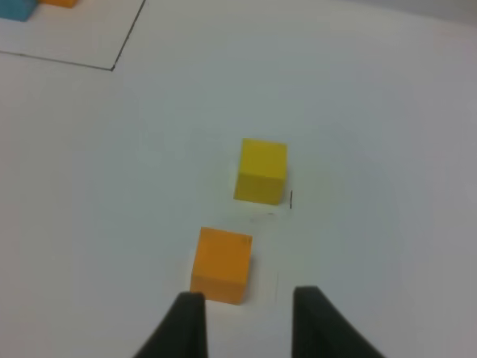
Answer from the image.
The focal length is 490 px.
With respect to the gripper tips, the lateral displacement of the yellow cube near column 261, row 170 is 3.3 cm to the right.
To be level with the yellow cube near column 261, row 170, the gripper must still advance 28.5 cm.
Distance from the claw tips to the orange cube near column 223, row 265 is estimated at 23.5 cm.
